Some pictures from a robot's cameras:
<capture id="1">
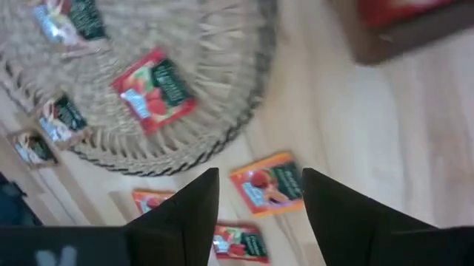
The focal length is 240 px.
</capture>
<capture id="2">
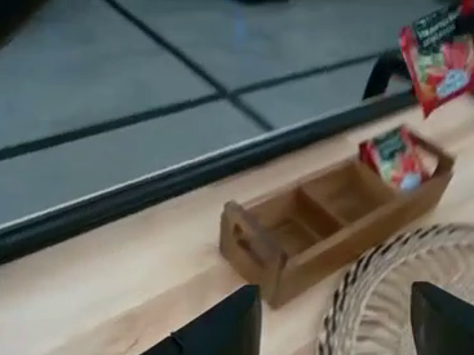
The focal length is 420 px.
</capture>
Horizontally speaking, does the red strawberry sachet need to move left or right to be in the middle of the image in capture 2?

left

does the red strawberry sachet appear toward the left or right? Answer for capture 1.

left

